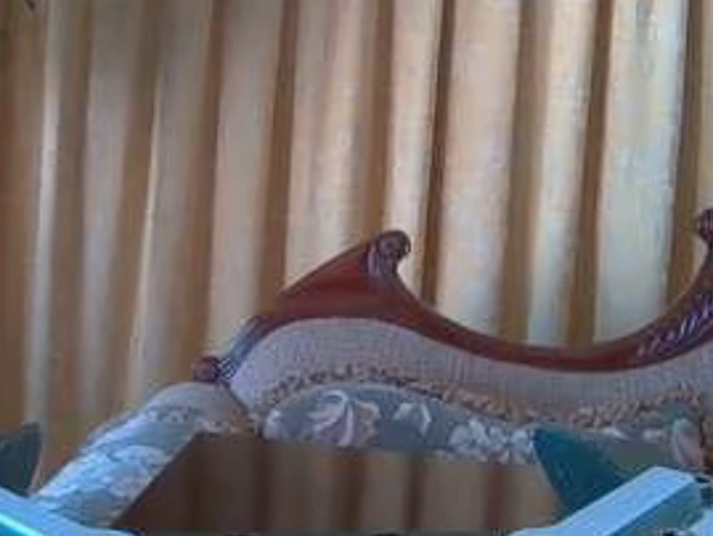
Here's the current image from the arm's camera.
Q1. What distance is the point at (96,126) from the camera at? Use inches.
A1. Around 95.5 in.

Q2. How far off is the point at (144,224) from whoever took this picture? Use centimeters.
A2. About 245.7 cm.

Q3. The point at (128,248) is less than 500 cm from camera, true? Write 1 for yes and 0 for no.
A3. 1

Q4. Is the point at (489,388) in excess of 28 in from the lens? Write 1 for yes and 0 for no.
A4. 1

